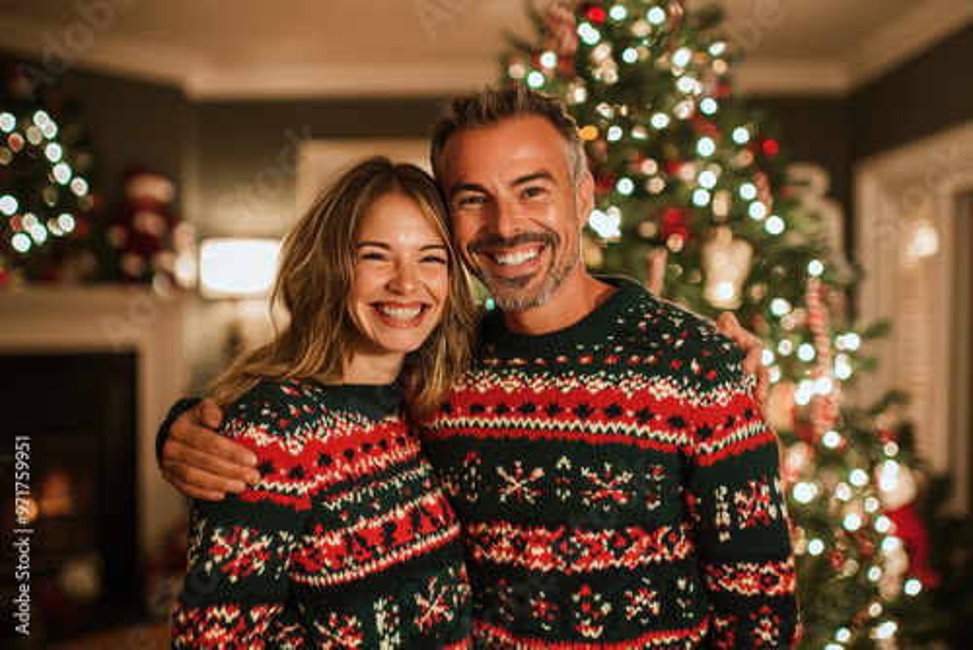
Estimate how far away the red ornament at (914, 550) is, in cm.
278.5
